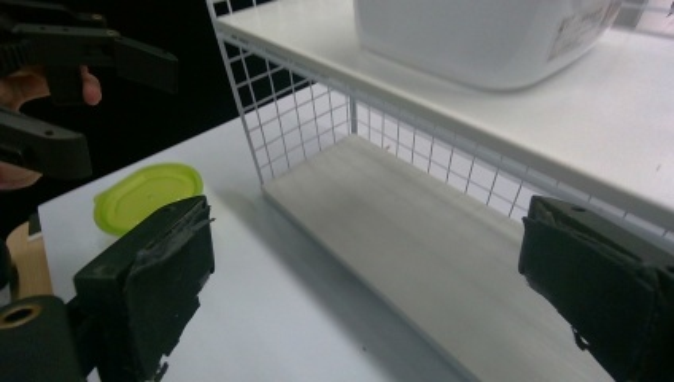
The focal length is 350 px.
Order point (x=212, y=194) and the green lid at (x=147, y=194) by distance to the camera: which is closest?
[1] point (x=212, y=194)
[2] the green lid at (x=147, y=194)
[2]
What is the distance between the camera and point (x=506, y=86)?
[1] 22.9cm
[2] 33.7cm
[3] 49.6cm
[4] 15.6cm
[4]
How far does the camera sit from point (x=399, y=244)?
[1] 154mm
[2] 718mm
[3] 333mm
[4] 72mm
[3]
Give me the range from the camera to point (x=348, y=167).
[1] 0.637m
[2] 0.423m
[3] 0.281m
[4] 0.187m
[2]
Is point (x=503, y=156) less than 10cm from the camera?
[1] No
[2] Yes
[1]
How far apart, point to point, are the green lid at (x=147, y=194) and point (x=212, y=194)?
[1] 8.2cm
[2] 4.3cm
[1]
